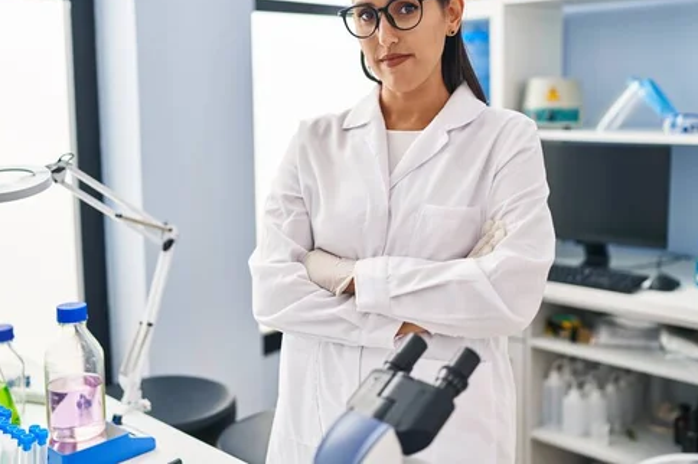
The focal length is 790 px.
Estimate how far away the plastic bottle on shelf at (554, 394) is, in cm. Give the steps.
Endpoints: (556, 361), (553, 427)
Physical span ≈ 21.6 cm
Apparent span = √((556 - 553)² + (427 - 361)²) = 66 px
Depth = focal length · physical span / apparent span = 790 · 21.6 / 66 = 258.5 cm
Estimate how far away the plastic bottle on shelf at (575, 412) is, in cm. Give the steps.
Endpoints: (574, 383), (573, 435)
Physical span ≈ 16.5 cm
Apparent span = √((574 - 573)² + (435 - 383)²) = 52 px
Depth = focal length · physical span / apparent span = 790 · 16.5 / 52 = 250.7 cm
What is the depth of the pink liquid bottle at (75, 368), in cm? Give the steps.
Endpoints: (72, 302), (76, 450)
Physical span ≈ 25.2 cm
Apparent span = √((76 - 72)² + (450 - 302)²) = 148 px
Depth = focal length · physical span / apparent span = 790 · 25.2 / 148 = 134.5 cm
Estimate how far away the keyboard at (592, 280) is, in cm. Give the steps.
Endpoints: (549, 270), (643, 284)
Physical span ≈ 29.1 cm
Apparent span = √((643 - 549)² + (284 - 270)²) = 95 px
Depth = focal length · physical span / apparent span = 790 · 29.1 / 95 = 242.0 cm
